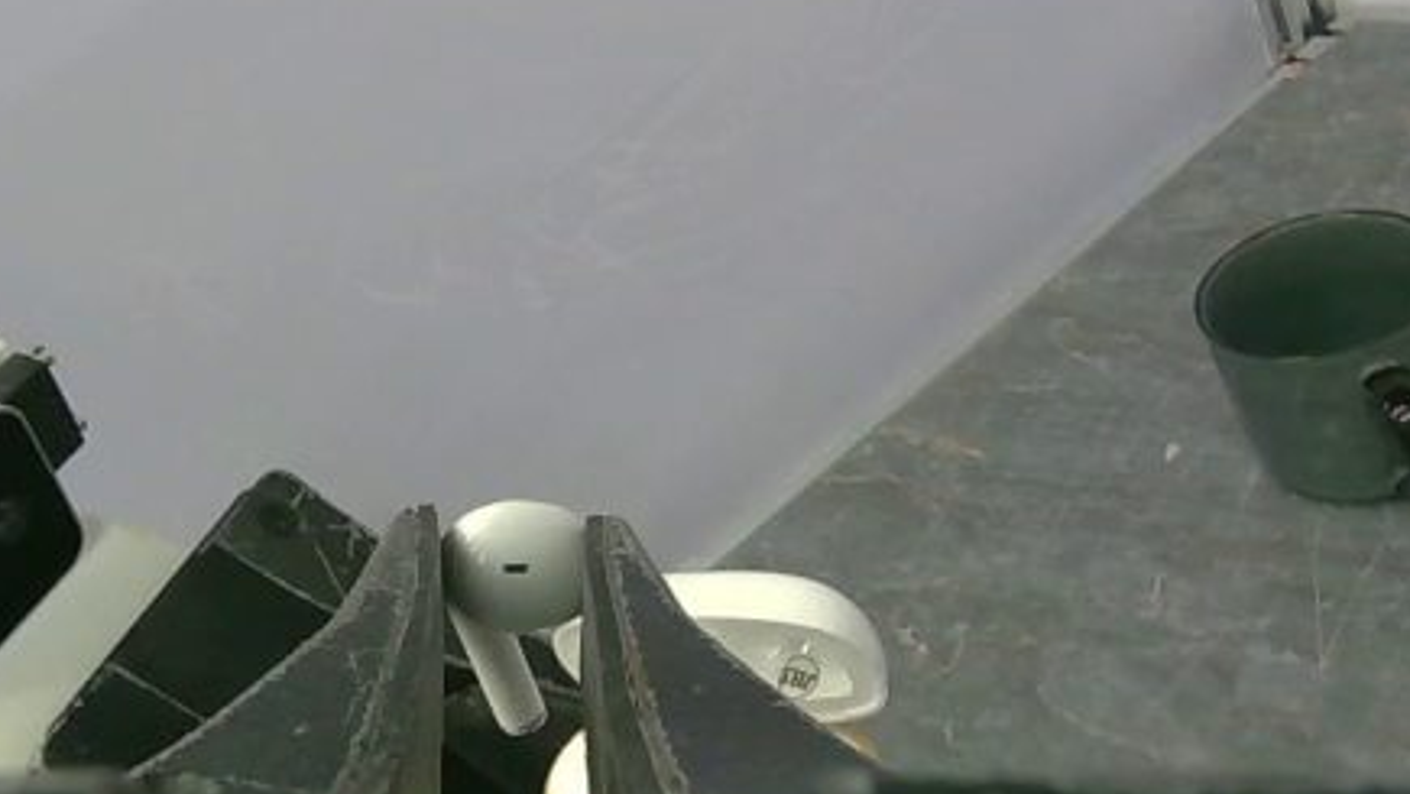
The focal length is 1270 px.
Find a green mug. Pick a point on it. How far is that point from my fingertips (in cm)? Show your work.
Where the fingertips would meet: pixel (522, 549), depth ≈ 14.9 cm
Green mug: pixel (1333, 319), depth ≈ 52.6 cm
Ahead = object depth - fingertip depth = 52.6 - 14.9 = 37.7 cm
Right of the fingertips ≈ 33.5 cm
Down from the fingertips ≈ -4.3 cm
Distance = √(ahead² + right² + down²) = √(37.7² + 33.5² + (-4.3)²) = 50.6 cm
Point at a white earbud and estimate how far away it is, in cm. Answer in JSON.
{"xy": [513, 555], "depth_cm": 14.6}
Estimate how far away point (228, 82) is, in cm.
60.1
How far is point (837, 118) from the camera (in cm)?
72.7
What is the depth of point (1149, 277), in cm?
68.3
